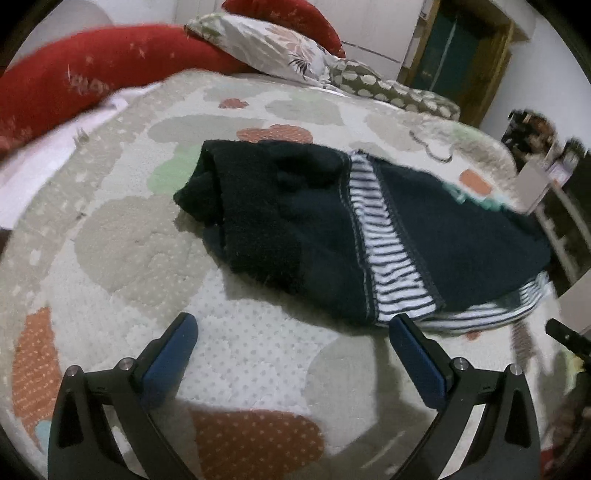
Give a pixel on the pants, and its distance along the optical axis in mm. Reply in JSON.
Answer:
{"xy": [296, 221], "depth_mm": 122}

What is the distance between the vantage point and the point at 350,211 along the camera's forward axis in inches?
5.40

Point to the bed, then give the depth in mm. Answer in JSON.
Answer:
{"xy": [239, 350], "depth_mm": 98}

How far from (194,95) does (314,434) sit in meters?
0.443

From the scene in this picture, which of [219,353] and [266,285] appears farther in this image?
[266,285]

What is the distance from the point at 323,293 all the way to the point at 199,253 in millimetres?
75

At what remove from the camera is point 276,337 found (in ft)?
0.347

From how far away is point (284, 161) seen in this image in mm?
129

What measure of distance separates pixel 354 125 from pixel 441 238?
24.5 centimetres

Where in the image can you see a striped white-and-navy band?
[383,240]

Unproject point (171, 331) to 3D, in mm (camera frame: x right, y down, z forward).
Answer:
(-52, 36, 81)

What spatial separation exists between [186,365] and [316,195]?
0.389ft

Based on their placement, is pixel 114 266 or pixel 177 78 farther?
pixel 177 78

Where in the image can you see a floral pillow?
[266, 44]

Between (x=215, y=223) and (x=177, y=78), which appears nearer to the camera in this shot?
(x=215, y=223)

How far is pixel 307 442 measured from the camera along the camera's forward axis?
7.4 cm

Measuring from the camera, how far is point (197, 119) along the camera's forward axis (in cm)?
23.7

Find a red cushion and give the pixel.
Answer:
(74, 81)

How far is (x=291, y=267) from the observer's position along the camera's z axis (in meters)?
0.105

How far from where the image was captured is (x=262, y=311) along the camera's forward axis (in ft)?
0.371

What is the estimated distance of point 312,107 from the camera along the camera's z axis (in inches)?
12.39

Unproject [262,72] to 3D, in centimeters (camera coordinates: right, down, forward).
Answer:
(-8.1, -46.0, 45.9)
